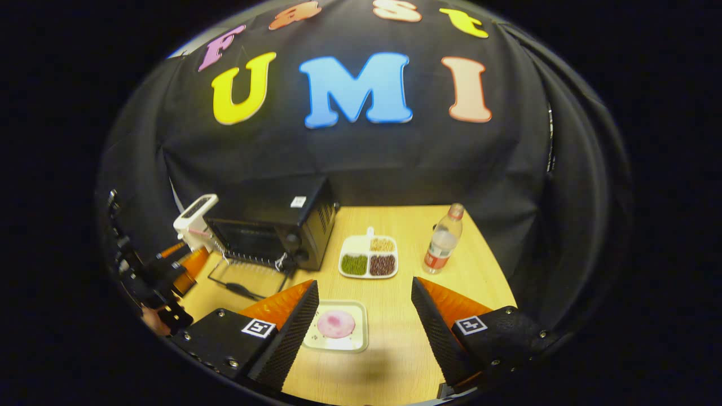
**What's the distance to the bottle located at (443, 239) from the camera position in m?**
0.346 m

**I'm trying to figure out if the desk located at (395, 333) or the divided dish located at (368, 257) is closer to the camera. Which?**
the desk

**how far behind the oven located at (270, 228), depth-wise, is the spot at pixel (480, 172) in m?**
0.158 m

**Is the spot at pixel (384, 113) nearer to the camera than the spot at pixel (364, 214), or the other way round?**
the spot at pixel (384, 113)

